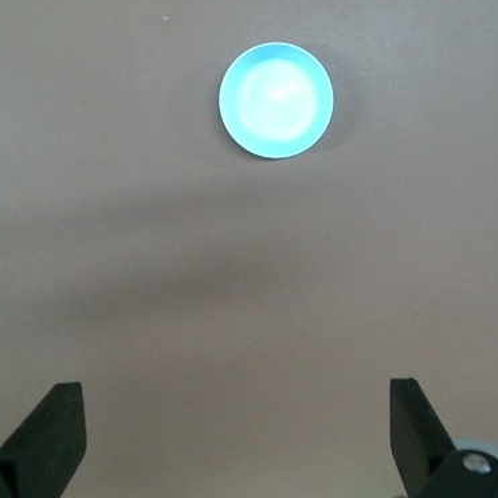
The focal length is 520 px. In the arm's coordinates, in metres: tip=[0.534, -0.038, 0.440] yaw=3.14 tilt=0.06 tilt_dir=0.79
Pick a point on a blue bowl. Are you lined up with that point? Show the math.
Blue bowl: pixel (275, 100)
Going straight down, the gripper lands at: (274, 189)
Offset right in the image ≈ 0.003 m
Offset up in the image ≈ 0.102 m
Image right, in the arm's axes = (cos(yaw), sin(yaw)) = (cos(3.14), sin(3.14)) = (-1.000, 0.002)
Image up, in the arm's axes = (-sin(yaw), cos(yaw)) = (-0.002, -1.000)
Move = offset right * image right + offset up * image up = 0.003 * (-1.000, 0.002) + 0.102 * (-0.002, -1.000) = (-0.003, -0.102) m
New position = tip + move = (0.534, -0.038) + (-0.003, -0.102) = (0.531, -0.140) m
Length of the move = sqrt((-0.003)^2 + (-0.102)^2) = 0.102 m
Lined up (within 0.02 m)? 0.102 >= 0.02, so no
